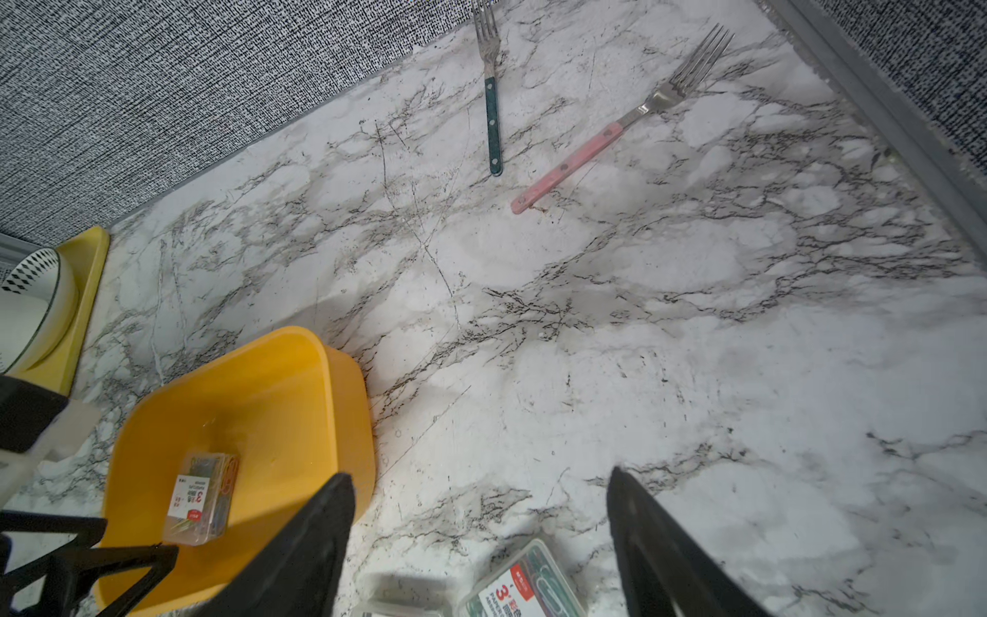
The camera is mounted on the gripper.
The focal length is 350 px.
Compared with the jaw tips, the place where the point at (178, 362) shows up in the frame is higher.
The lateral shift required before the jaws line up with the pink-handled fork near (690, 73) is 7.5 in right.
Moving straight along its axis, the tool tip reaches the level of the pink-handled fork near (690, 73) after 12.1 in.
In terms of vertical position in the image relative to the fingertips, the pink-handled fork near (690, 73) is further up.
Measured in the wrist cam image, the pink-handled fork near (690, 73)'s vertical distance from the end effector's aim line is 4.7 in up.
